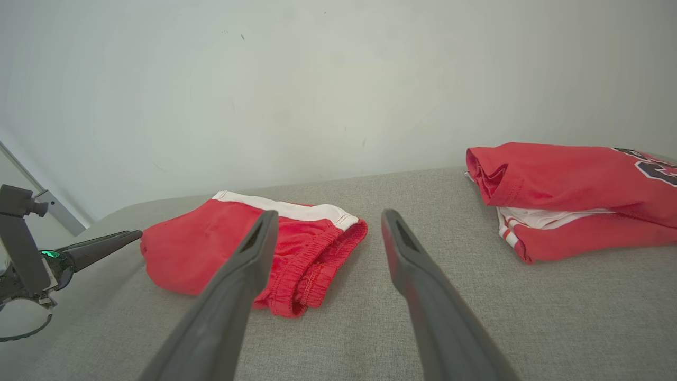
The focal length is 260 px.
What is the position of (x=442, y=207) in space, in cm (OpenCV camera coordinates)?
(12.5, 1.8, 30.4)

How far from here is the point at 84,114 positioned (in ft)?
2.111

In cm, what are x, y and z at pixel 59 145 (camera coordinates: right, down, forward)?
(-82.7, -13.8, 73.2)

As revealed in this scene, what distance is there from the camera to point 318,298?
213 mm

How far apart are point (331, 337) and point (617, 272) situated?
0.769 feet

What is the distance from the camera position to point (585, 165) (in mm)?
252

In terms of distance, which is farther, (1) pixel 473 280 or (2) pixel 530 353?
(1) pixel 473 280

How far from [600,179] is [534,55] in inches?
10.86

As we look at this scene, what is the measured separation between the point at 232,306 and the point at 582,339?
0.227m

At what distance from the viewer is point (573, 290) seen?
19.1cm

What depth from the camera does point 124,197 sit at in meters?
0.804

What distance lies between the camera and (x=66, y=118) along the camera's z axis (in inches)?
26.17

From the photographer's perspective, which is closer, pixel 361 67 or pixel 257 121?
pixel 361 67

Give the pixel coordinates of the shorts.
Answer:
(211, 248)

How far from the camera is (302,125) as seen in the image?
54.2 cm

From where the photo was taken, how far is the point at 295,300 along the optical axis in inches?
8.53

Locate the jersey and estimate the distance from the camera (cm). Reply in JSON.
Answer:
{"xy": [570, 180], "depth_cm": 23.7}

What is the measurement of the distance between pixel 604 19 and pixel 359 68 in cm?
37.3

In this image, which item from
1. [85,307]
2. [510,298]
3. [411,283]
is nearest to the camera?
[411,283]
